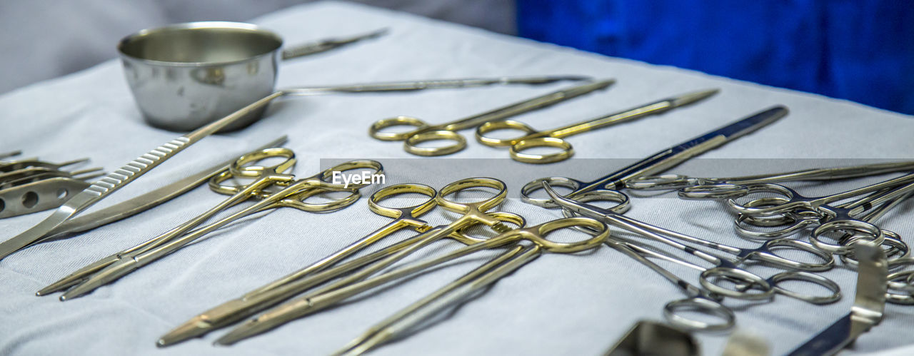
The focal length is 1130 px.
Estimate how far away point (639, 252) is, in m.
0.47
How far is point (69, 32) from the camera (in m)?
0.81
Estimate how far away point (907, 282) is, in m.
0.43
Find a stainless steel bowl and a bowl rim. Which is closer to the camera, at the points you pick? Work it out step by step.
Stainless steel bowl: at (199, 71), depth ≈ 58.2 cm
Bowl rim: at (198, 26), depth ≈ 65.6 cm
Comparison: 58.2 < 65.6
Answer: stainless steel bowl
